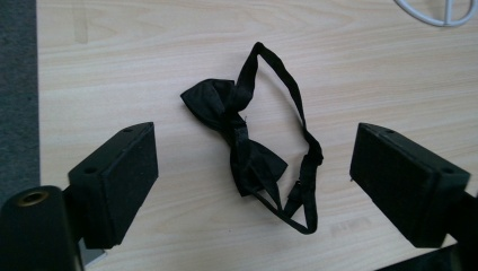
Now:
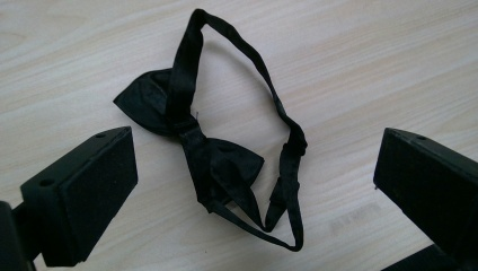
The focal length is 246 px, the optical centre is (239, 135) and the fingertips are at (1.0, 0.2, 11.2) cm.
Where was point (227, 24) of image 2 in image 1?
[276, 57]
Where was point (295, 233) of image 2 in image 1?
[309, 220]
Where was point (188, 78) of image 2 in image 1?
[247, 89]
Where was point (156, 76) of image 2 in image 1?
[215, 83]
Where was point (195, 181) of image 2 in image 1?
[234, 169]
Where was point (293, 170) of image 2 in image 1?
[312, 174]
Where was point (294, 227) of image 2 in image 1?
[309, 215]
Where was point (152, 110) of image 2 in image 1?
[209, 108]
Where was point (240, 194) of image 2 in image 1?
[270, 185]
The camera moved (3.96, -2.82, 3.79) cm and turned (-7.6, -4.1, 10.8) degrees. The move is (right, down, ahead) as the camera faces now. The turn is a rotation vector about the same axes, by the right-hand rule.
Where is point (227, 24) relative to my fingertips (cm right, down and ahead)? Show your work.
Same point in image 1: (276, 57)
Lens distortion: small
Without the rotation = (276, 57) rotated by (7.6, 4.1, -10.8) degrees = (277, 10)
Parallax in x = 277 − 227 = 50 px
Pixels from centre = 277 − 239 = 38 px
Depth = (focal length × move right − pixels from centre × move ahead) / parallax = (246 × 3.96 − 38 × 3.79) / 50 = (974.16 − 144.02) / 50 = 830.14 / 50 = 16.6 cm
Right of the camera = (x − centre x) × depth / focal length = (227 − 239) × 16.6 / 246 = -0.8 cm
Down from the camera = (y − centre y) × depth / focal length = (24 − 135) × 16.6 / 246 = -7.5 cm
Offset = (right, down, depth) − fingertips = (-0.8, -7.5, 16.6) − (1.0, 0.2, 11.2) = (-1.8, -7.7, 5.4) cm
Is that point where the fingertips would close? no
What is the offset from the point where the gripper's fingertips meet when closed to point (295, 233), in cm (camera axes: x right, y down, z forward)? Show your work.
Same point in image 1: (309, 220)
Lens distortion: small
Without the rotation = (309, 220) rotated by (7.6, 4.1, -10.8) degrees = (337, 171)
Parallax in y = 171 − 233 = -62 px
Pixels from centre = 171 − 135 = 36 px
Depth = (focal length × move down − pixels from centre × move ahead) / parallax = (246 × (-2.82) − 36 × 3.79) / (-62) = (-693.72 − 136.44) / (-62) = -830.16 / (-62) = 13.4 cm
Right of the camera = (x − centre x) × depth / focal length = (295 − 239) × 13.4 / 246 = 3.1 cm
Down from the camera = (y − centre y) × depth / focal length = (233 − 135) × 13.4 / 246 = 5.3 cm
Offset = (right, down, depth) − fingertips = (3.1, 5.3, 13.4) − (1.0, 0.2, 11.2) = (2.1, 5.1, 2.2) cm
Is that point where the fingertips would close? no
